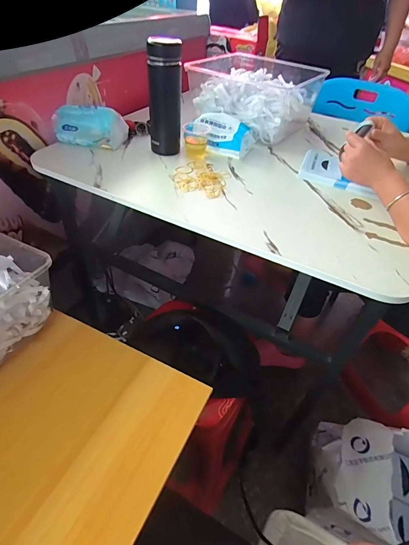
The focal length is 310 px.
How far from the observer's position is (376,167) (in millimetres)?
593

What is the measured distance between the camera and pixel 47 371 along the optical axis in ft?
1.68

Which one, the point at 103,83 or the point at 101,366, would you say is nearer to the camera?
the point at 101,366

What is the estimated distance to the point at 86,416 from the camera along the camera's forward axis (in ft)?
1.54

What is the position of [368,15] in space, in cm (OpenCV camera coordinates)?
(67.9, -106.5, 130.5)

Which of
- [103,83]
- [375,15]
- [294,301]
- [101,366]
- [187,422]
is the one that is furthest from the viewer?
[375,15]

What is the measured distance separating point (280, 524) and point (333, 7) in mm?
1684

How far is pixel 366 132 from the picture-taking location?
0.68m

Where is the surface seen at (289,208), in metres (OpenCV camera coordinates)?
(0.164, -0.124, 0.606)

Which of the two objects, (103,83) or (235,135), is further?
(103,83)

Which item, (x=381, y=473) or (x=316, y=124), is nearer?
(x=381, y=473)

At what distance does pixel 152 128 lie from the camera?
27.87 inches

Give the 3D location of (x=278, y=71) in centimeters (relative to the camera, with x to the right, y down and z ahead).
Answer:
(22.0, -59.7, 93.2)

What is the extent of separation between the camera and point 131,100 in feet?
3.10

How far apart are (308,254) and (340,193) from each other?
24.1 centimetres

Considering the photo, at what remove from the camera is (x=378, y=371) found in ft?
4.18

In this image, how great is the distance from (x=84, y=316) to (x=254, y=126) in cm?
80.5

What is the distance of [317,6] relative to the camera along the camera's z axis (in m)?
1.27

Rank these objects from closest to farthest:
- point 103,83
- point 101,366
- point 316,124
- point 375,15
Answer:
1. point 101,366
2. point 103,83
3. point 316,124
4. point 375,15

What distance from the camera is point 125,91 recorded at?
3.049ft

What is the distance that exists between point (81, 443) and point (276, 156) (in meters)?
0.73

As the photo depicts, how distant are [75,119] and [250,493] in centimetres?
107.4

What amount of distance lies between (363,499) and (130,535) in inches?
23.15
